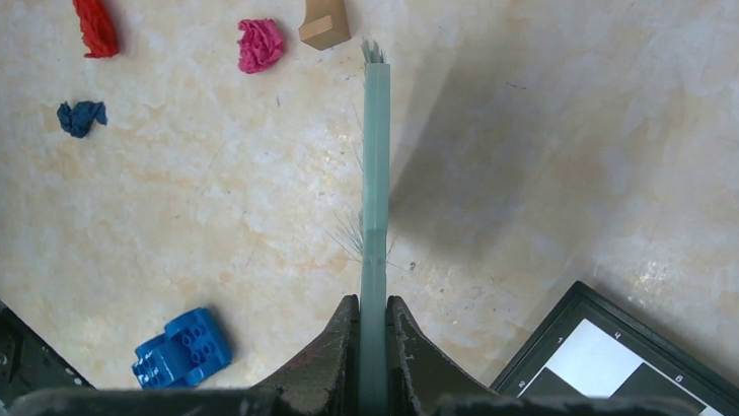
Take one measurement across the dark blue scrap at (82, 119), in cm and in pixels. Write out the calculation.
Actual size ≈ 4.2 cm
Endpoints: (60, 120), (107, 118)
Size in the image = √((107 − 60)² + (120 − 118)²) = 47 px
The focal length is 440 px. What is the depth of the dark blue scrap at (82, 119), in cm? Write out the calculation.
Depth = focal length × actual size ÷ size in the image = 440 × 4.2 ÷ 47 = 39.3 cm
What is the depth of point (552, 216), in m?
0.257
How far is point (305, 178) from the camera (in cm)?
32.2
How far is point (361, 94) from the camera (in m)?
0.296
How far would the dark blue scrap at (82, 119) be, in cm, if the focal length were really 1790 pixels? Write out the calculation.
Depth = focal length × actual size ÷ size in the image = 1790 × 4.2 ÷ 47 = 160.0 cm
